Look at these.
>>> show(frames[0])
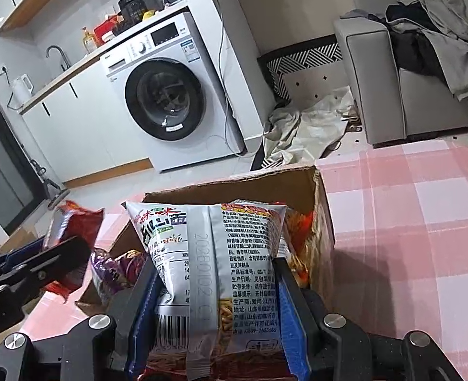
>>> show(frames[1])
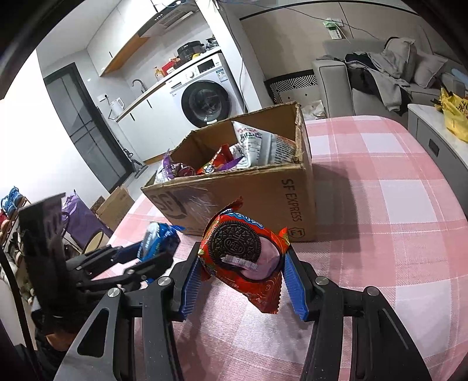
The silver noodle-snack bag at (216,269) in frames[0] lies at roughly 0.1 metres from the camera.
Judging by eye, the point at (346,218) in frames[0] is 0.4 metres from the camera.
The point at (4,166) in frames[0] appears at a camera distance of 2.4 metres.
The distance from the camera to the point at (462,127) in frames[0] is 1.3 metres.
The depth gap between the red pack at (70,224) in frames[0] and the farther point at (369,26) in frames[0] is 1.0 metres.
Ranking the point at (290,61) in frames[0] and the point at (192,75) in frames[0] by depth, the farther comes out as the point at (290,61) in frames[0].
